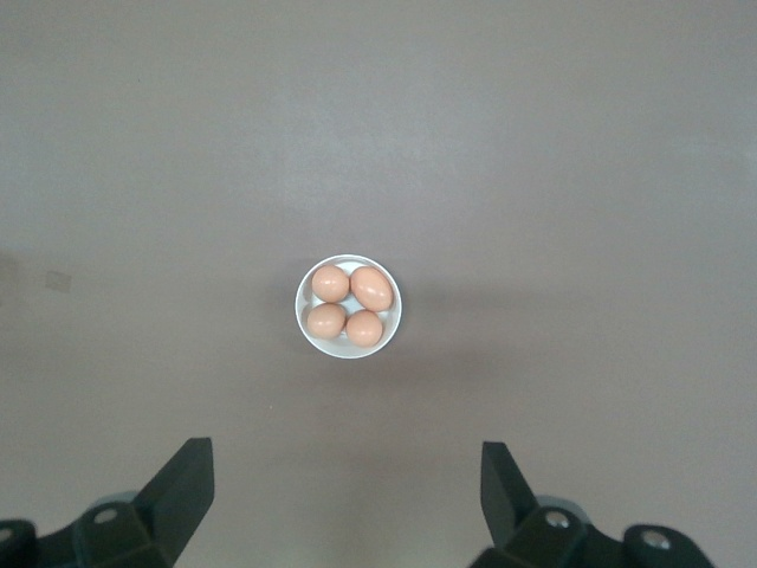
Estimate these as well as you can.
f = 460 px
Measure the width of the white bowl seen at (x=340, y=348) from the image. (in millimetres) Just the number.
121

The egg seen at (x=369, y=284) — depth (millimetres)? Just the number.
511

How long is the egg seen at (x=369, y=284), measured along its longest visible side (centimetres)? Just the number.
5.6

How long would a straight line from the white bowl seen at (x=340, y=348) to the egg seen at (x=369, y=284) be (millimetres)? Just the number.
83

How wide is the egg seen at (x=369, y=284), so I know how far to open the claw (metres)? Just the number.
0.039

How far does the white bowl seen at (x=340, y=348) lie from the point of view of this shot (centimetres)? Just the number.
52.9

